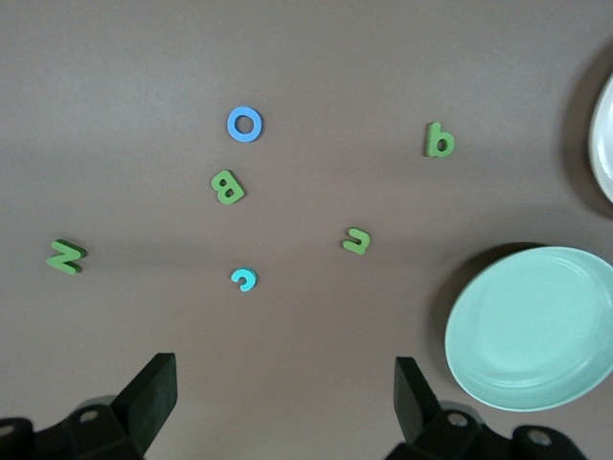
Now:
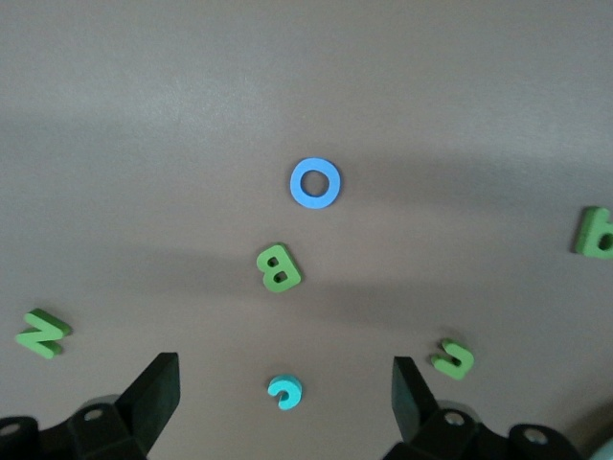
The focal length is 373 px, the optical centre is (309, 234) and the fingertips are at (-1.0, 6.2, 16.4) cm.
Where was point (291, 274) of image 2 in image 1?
[236, 190]
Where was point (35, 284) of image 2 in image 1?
[57, 220]
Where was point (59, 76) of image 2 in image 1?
[59, 66]
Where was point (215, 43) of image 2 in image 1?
[165, 34]
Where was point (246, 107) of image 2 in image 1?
[192, 77]
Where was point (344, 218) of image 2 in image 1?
[267, 147]
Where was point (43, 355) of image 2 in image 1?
[68, 272]
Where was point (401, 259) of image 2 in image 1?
[310, 172]
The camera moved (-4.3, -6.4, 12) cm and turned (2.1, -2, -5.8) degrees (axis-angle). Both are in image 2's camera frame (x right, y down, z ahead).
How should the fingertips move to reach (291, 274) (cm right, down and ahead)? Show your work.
Match in image 1: (236, 190)
Lens distortion: small
Without the rotation = (236, 190) rotated by (-2.1, 2, 5.8) degrees = (254, 198)
Parallax in y = 198 - 274 = -76 px
Pixels from centre = 198 - 234 = -36 px
Depth = (focal length * move down - pixels from centre * move ahead) / parallax = (373 * (-6.4) - (-36) * 12) / (-76) = (-2387.2 - (-432)) / (-76) = -1955.2 / (-76) = 25.7 cm
Right of the camera = (x - centre x) * depth / focal length = (291 - 309) * 25.7 / 373 = -1.2 cm
Down from the camera = (y - centre y) * depth / focal length = (274 - 234) * 25.7 / 373 = 2.8 cm
Offset = (right, down, depth) - fingertips = (-1.2, 2.8, 25.7) - (-1.0, 6.2, 16.4) = (-0.2, -3.4, 9.3) cm
Is that point where the fingertips would close? no
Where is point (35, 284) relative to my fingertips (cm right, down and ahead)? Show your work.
Match in image 1: (57, 220)
Lens distortion: small
Without the rotation = (57, 220) rotated by (-2.1, 2, 5.8) degrees = (78, 210)
Parallax in y = 210 - 284 = -74 px
Pixels from centre = 210 - 234 = -24 px
Depth = (focal length * move down - pixels from centre * move ahead) / parallax = (373 * (-6.4) - (-24) * 12) / (-74) = (-2387.2 - (-288)) / (-74) = -2099.2 / (-74) = 28.4 cm
Right of the camera: about -21.1 cm
Down from the camera: about 3.9 cm
Offset = (right, down, depth) - fingertips = (-21.1, 3.9, 28.4) - (-1.0, 6.2, 16.4) = (-20.1, -2.3, 12.0) cm
Is that point where the fingertips would close? no
